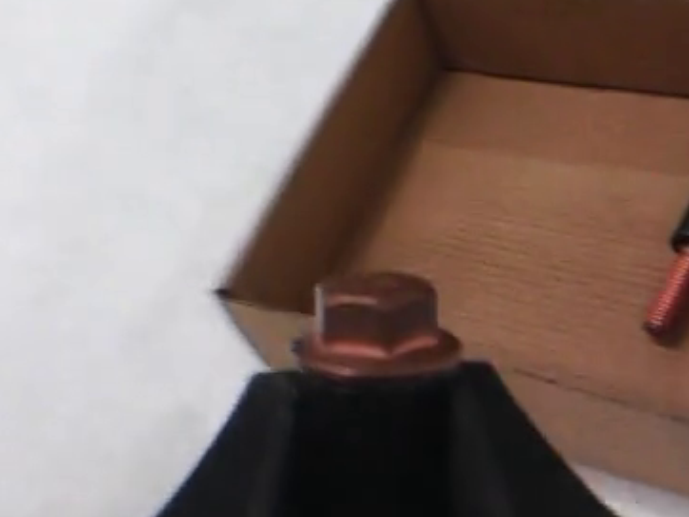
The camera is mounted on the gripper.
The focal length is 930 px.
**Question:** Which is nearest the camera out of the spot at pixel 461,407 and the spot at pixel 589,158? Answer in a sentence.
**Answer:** Measured from the camera, the closer of the spot at pixel 461,407 and the spot at pixel 589,158 is the spot at pixel 461,407.

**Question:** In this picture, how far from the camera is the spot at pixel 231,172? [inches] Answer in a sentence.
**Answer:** Judging by eye, the spot at pixel 231,172 is 14.6 inches from the camera.

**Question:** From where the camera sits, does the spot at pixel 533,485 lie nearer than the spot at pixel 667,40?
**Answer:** Yes.

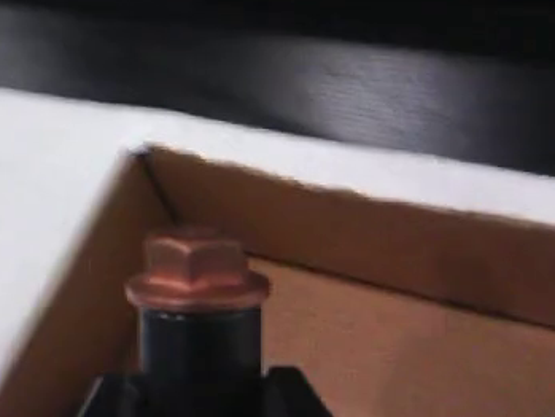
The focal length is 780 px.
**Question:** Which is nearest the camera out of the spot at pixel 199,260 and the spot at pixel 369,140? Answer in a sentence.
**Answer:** Measured from the camera, the closer of the spot at pixel 199,260 and the spot at pixel 369,140 is the spot at pixel 199,260.

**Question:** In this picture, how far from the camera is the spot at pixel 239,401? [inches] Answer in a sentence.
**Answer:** Judging by eye, the spot at pixel 239,401 is 4.3 inches from the camera.

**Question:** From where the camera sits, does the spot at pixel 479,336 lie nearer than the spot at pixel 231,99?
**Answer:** Yes.

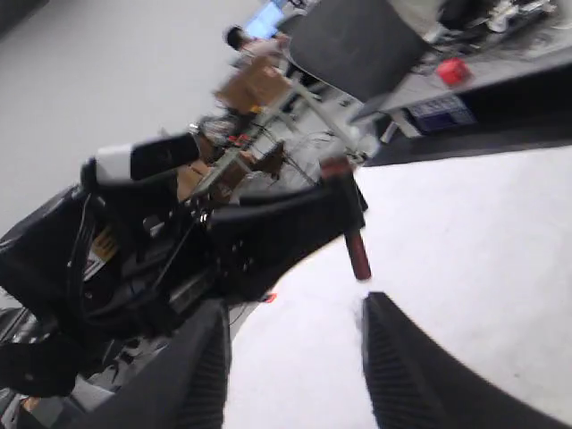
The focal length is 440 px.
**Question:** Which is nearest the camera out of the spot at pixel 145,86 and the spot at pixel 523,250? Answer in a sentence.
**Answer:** Measured from the camera, the closer of the spot at pixel 145,86 and the spot at pixel 523,250 is the spot at pixel 523,250.

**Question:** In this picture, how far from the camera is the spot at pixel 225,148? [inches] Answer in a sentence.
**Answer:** Judging by eye, the spot at pixel 225,148 is 92.6 inches from the camera.

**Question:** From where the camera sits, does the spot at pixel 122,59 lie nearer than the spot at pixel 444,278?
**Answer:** No.

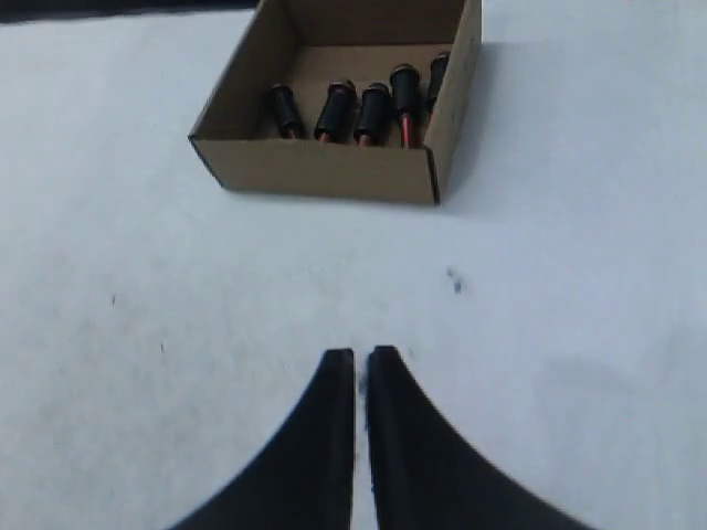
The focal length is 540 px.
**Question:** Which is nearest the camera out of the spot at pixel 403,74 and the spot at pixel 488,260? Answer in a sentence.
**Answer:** Measured from the camera, the closer of the spot at pixel 403,74 and the spot at pixel 488,260 is the spot at pixel 488,260.

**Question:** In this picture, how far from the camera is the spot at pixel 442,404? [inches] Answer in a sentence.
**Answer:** Judging by eye, the spot at pixel 442,404 is 11.4 inches from the camera.

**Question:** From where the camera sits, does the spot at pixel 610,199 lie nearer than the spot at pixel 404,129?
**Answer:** Yes.

